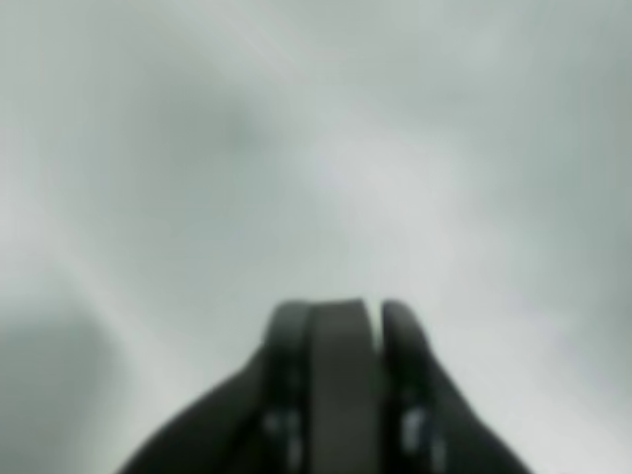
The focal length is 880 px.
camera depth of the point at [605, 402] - 7 inches
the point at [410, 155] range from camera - 7 inches
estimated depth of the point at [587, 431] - 7 inches
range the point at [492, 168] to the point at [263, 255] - 2 inches
